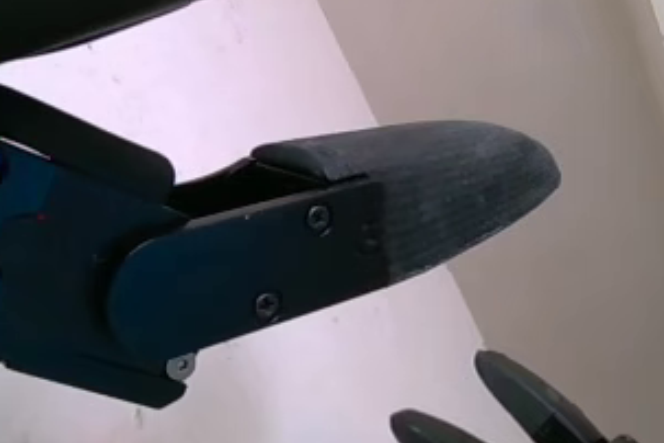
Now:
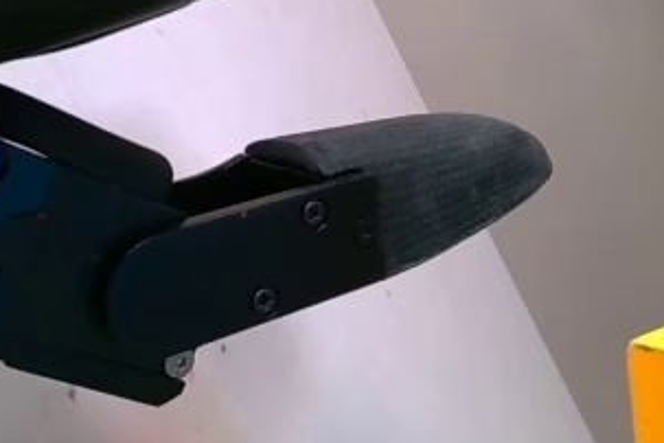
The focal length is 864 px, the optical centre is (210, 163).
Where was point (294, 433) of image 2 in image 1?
out of view
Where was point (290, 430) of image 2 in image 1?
out of view
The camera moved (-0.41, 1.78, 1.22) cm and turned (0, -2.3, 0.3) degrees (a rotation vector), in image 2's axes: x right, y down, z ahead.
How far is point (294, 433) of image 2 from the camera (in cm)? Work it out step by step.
Match in image 1: out of view, so can't triangulate
Depth: about 29.6 cm
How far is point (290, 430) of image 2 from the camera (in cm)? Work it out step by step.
Match in image 1: out of view, so can't triangulate
Depth: about 29.4 cm
